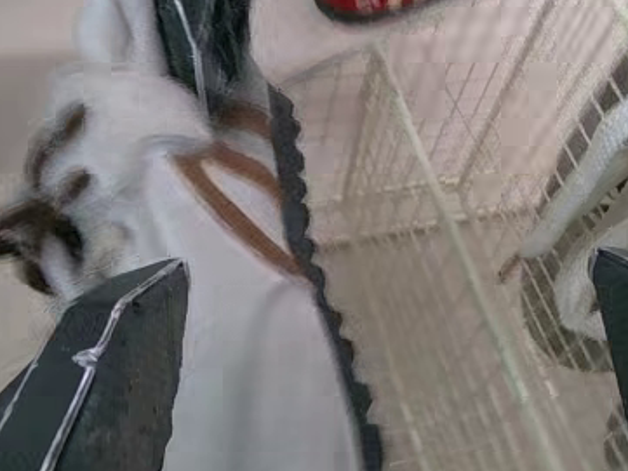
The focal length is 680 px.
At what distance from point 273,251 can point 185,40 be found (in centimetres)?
6.0

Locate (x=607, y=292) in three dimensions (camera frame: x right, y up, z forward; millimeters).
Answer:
(43, -8, 100)

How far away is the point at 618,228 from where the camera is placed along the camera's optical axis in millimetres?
201

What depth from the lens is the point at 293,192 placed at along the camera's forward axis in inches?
7.10

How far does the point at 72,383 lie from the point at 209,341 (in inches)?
2.57

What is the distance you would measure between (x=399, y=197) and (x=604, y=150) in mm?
203

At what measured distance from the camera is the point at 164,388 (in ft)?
0.313

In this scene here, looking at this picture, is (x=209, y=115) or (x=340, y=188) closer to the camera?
(x=209, y=115)

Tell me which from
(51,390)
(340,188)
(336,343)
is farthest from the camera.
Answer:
(340,188)

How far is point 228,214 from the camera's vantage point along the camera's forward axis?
14.9 cm

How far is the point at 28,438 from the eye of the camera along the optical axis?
0.064 m

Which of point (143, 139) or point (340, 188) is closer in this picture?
point (143, 139)

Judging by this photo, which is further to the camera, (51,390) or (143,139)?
(143,139)

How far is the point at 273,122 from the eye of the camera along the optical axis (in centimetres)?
19.0

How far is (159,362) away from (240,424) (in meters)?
0.041

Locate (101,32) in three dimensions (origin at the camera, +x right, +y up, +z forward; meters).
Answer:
(-0.053, 0.050, 0.169)

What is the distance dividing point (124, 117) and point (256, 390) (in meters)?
0.064

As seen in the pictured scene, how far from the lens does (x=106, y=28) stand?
16.9cm

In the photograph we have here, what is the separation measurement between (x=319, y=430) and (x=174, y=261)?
4.9 centimetres

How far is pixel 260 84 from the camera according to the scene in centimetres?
19.1

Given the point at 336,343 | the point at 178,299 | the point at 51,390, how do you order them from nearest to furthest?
1. the point at 51,390
2. the point at 178,299
3. the point at 336,343

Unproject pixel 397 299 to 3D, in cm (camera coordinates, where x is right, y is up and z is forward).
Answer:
(4.3, -3.3, 35.8)

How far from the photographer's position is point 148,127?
14.8cm
